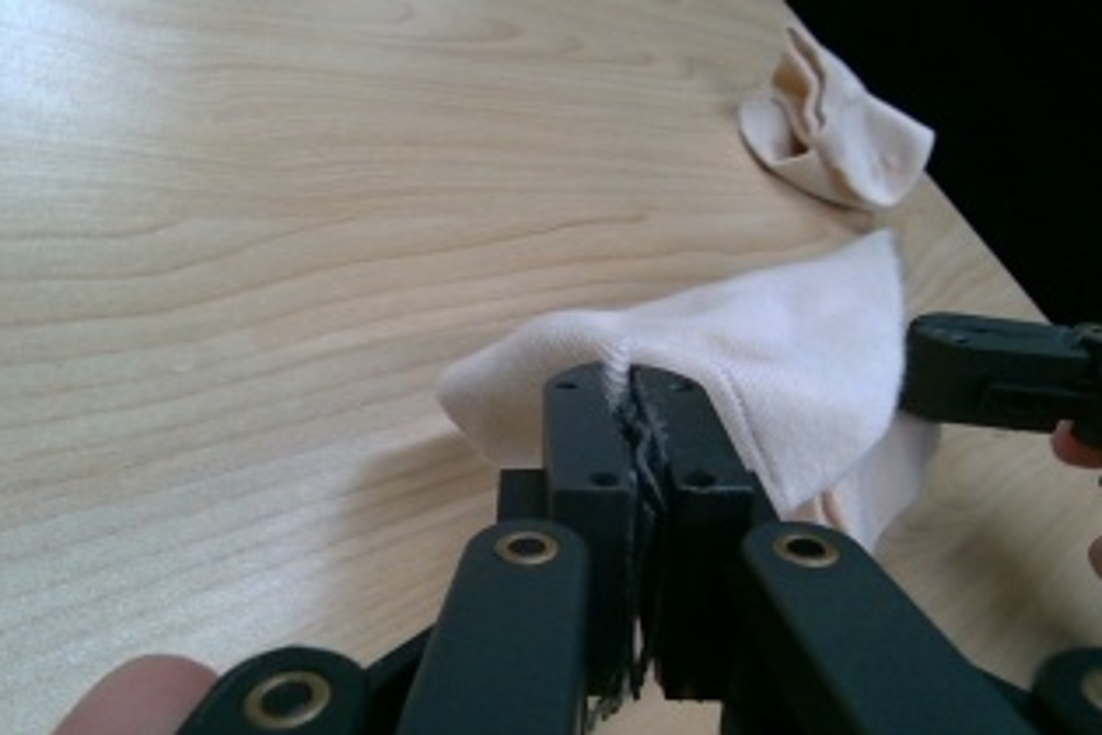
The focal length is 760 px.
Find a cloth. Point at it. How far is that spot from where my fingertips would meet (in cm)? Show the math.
Where the fingertips would meet: at (610, 433), depth ≈ 11.2 cm
Cloth: at (827, 134), depth ≈ 33.1 cm
Forward = object depth - fingertip depth = 33.1 - 11.2 = 21.9 cm
Right of the fingertips ≈ 11.5 cm
Down from the fingertips ≈ -12.7 cm
Straight-line distance = √(forward² + right² + down²) = √(21.9² + 11.5² + (-12.7)²) = 27.8 cm
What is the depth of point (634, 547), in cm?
8.5
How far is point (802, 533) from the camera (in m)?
0.076
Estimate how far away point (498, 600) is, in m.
0.067
